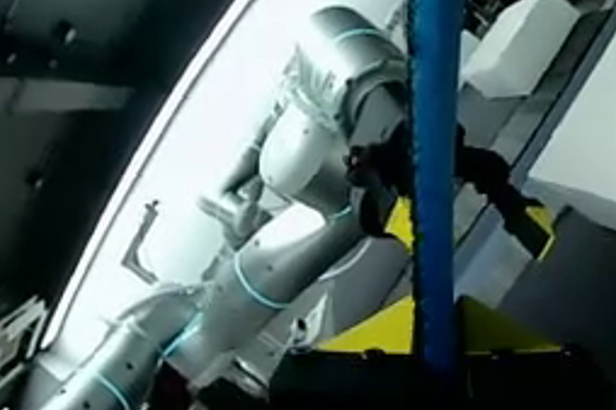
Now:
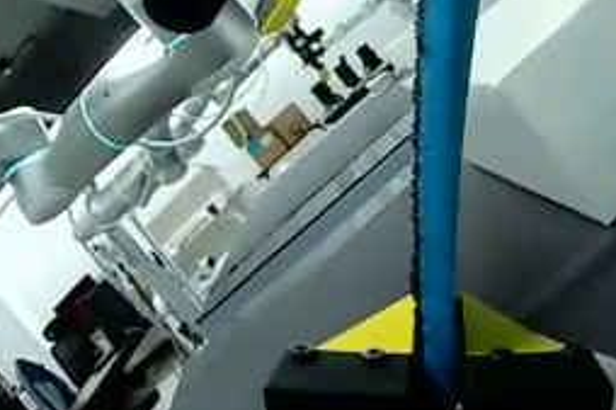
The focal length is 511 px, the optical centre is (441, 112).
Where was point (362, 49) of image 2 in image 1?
hidden
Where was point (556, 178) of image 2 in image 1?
out of view
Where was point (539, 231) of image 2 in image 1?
out of view
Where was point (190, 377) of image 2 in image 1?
out of view
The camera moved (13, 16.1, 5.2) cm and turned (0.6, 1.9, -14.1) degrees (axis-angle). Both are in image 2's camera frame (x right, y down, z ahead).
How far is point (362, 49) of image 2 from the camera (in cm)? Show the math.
Match in image 1: hidden, so can't triangulate
Depth ≈ 391.9 cm
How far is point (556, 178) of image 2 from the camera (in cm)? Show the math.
Match in image 1: out of view, so can't triangulate
Depth ≈ 38.6 cm
